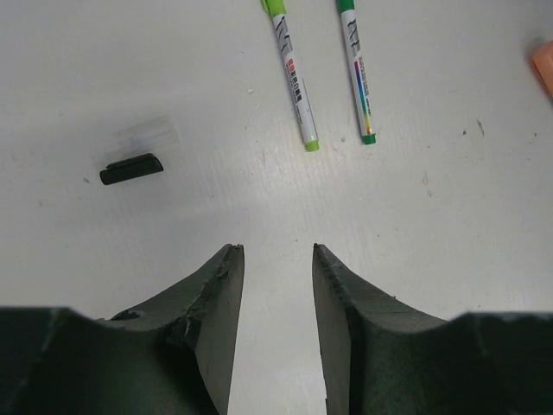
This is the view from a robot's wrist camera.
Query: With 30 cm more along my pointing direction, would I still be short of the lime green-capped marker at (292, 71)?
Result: no
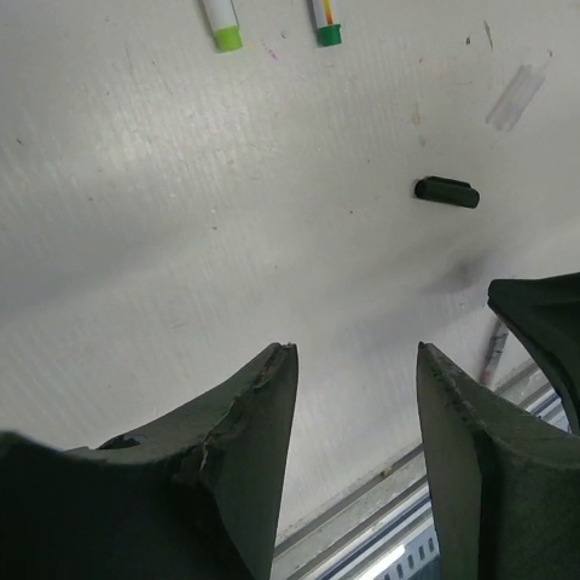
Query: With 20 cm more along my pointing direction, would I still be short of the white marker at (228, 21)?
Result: no
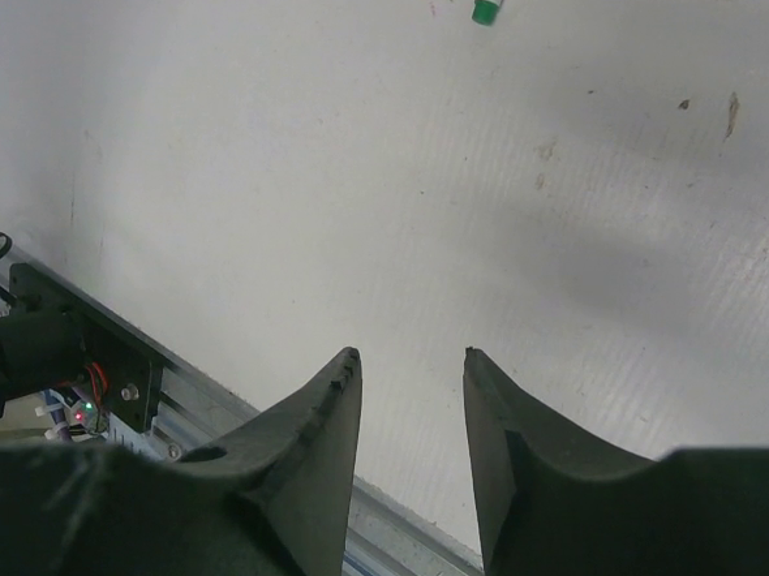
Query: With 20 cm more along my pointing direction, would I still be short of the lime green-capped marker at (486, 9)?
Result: no
